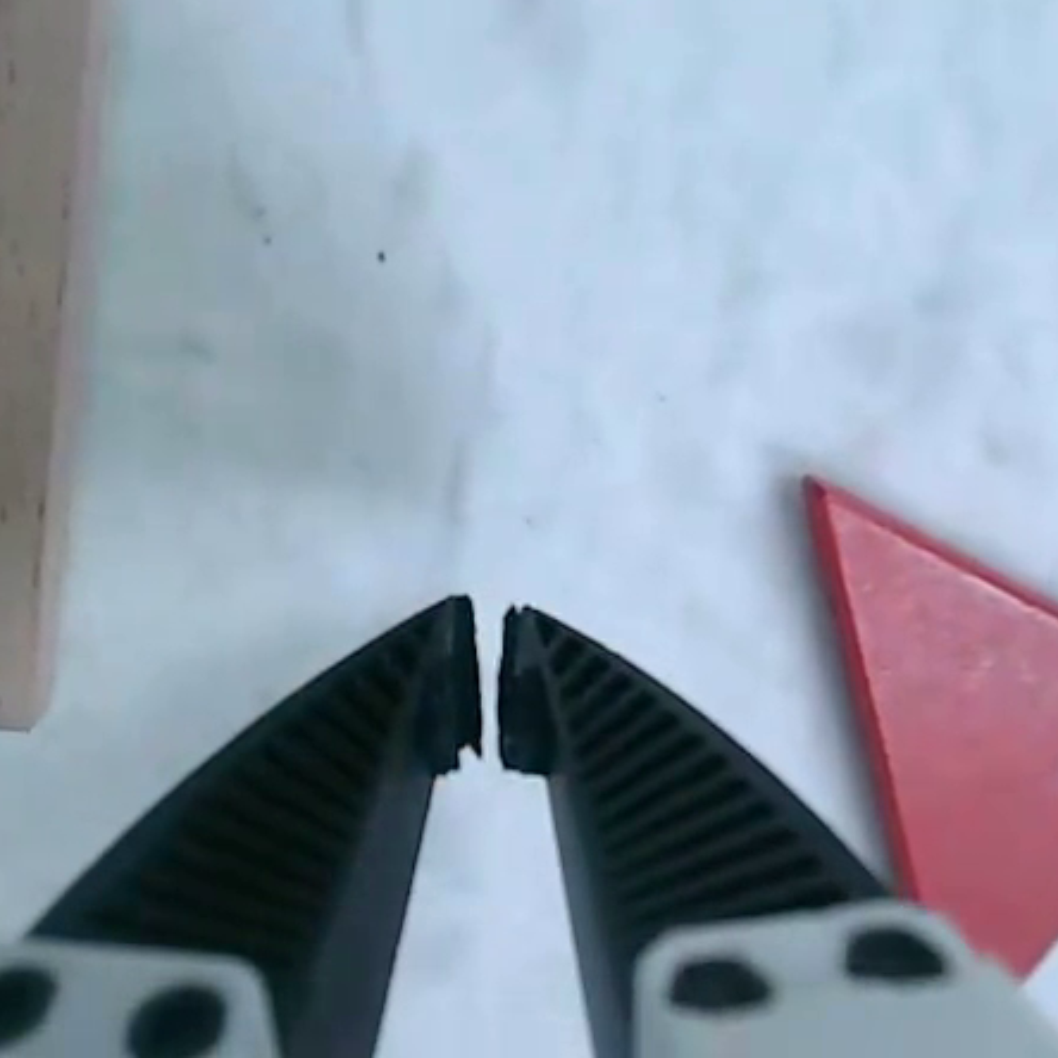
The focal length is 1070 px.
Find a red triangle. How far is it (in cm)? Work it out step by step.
Position in the image: (999, 713)
Opposite edges: (890, 845), (1026, 591)
Size in the image = sqrt((1026 - 890)**2 + (845 - 591)**2) = 288 px
Actual size ~ 4.1 cm
Depth = focal length * actual size / size in the image = 1070 * 4.1 / 288 = 15.2 cm
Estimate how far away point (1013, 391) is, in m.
0.140
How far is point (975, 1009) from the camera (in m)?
0.072
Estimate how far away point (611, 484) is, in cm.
14.3
